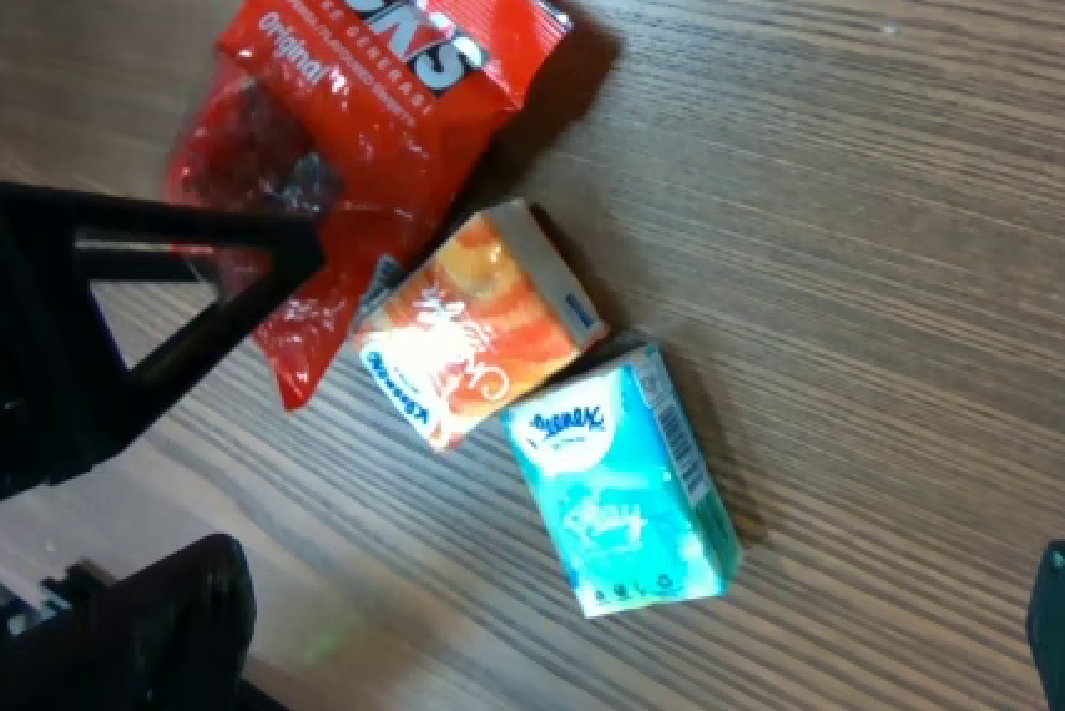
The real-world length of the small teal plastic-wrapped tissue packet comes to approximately 7 centimeters.
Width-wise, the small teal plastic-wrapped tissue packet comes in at 5 centimeters.
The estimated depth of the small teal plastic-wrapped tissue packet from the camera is 24 centimeters.
